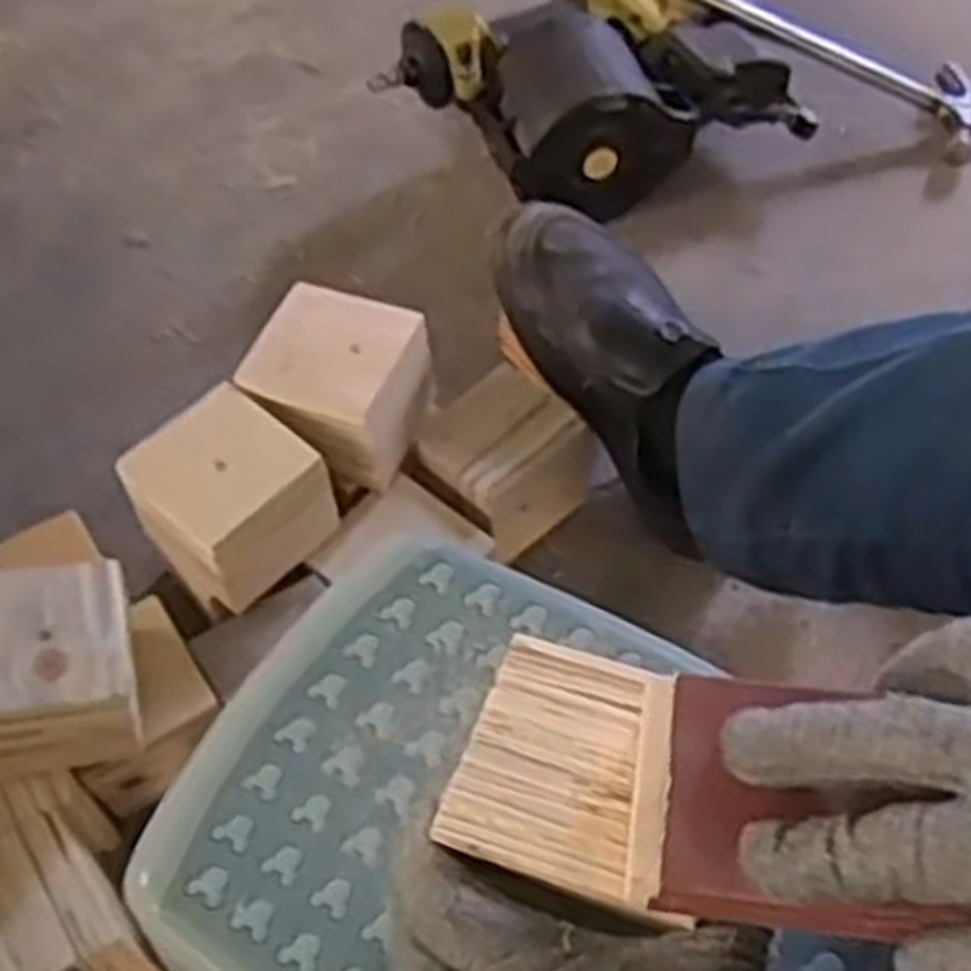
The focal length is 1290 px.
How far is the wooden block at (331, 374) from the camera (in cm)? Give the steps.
Opposite edges: (261, 330), (415, 433)
Physical span: about 12.5 cm
Span in the image = sqrt((415 - 261)^2 + (433 - 330)^2) = 185 px
Distance = focal length * physical span / span in the image = 1290 * 12.5 / 185 = 87.2 cm
